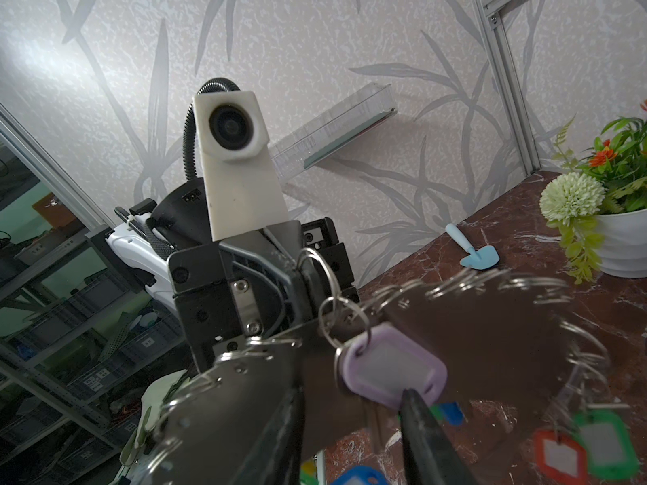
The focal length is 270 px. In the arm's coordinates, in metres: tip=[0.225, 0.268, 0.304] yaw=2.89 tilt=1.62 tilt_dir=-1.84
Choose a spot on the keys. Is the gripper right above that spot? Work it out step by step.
Keys: at (390, 374)
Spot straight below the gripper: (345, 400)
Offset right in the picture ≈ 0.020 m
Offset up in the picture ≈ -0.004 m
Picture right, in the arm's axes = (cos(yaw), sin(yaw)) = (cos(2.89), sin(2.89)) = (-0.969, 0.249)
Picture up, in the arm's axes = (-sin(yaw), cos(yaw)) = (-0.249, -0.969)
Move = offset right × picture right + offset up × picture up = 0.020 × (-0.969, 0.249) + (-0.004) × (-0.249, -0.969) = (-0.018, 0.009) m
Goal = tip + move = (0.225, 0.268) + (-0.018, 0.009) = (0.207, 0.277) m
Distance to move = √((-0.018)² + 0.009²) = 0.02012 m
Lined up (within 0.02 m)? 0.02012 ≥ 0.02, so no
